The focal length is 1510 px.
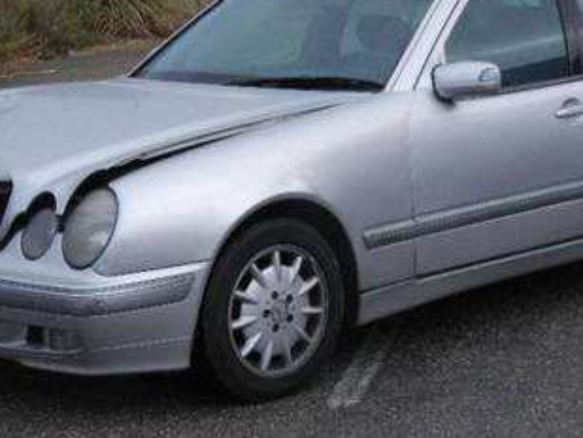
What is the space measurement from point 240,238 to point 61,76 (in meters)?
10.2

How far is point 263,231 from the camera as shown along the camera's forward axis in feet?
16.3

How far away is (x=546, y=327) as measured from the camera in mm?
6068

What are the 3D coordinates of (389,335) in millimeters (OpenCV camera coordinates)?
(391, 463, 6019)

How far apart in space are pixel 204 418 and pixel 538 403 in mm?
1126

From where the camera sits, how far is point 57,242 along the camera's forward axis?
4.73 metres

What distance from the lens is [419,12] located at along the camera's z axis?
229 inches

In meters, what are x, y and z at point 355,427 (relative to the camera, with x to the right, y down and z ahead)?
(0.21, 0.67, 4.88)

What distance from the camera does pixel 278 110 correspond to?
5.32m

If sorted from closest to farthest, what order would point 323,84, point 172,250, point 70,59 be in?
1. point 172,250
2. point 323,84
3. point 70,59

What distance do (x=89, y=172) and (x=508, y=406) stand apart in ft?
5.22

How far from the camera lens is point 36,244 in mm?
4760

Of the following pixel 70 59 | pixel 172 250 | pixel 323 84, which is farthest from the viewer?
pixel 70 59

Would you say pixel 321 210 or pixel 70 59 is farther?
pixel 70 59

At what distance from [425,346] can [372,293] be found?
58cm

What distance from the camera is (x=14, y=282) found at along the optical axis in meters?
4.68

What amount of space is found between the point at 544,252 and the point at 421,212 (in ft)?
2.47

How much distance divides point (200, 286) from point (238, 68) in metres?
1.49

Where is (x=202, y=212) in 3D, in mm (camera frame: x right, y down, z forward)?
(-279, -21, 4777)

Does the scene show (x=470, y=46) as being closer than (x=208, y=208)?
No

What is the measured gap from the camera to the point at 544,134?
5868 mm

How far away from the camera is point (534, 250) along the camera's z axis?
5898 mm
